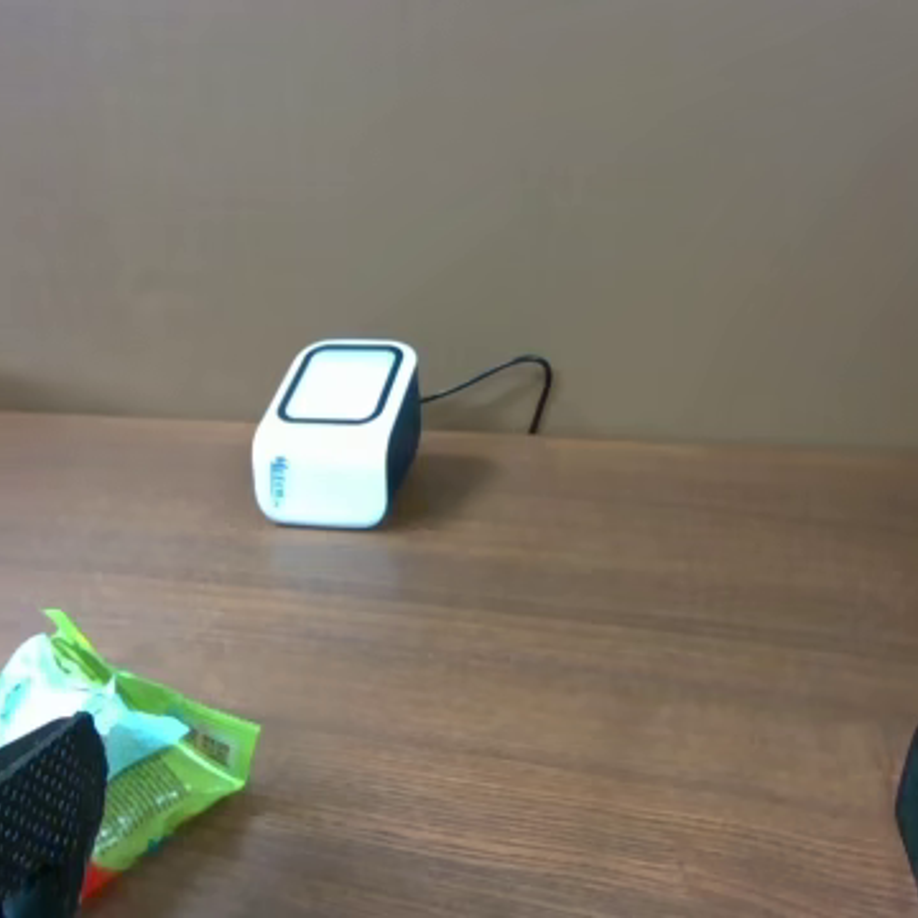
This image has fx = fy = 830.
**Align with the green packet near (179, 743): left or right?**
left

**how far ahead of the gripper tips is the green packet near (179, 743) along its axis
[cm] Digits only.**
15.4

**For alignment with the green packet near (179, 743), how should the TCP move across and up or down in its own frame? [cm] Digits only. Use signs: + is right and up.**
[-11.7, -14.6]

